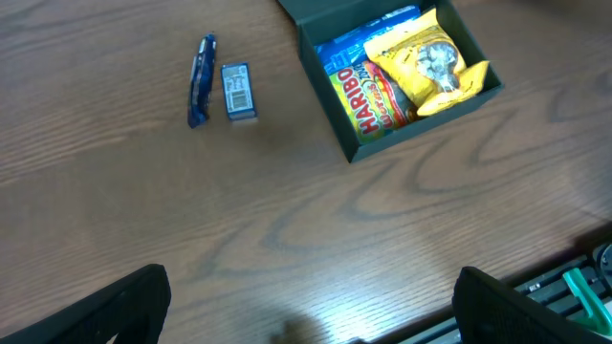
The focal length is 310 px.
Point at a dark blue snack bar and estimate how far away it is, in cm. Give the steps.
Pixel: (203, 68)
Endpoints: (196, 125), (206, 35)
Size in pixels = √((206 − 196)² + (125 − 35)²) = 91 px
True size ≈ 13.4 cm
Distance = focal length × true size / size in pixels = 310 × 13.4 / 91 = 45.6 cm
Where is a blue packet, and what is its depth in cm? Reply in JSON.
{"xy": [340, 53], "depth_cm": 43.1}
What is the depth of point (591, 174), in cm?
43.1
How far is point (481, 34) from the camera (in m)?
0.478
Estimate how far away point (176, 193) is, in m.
0.429
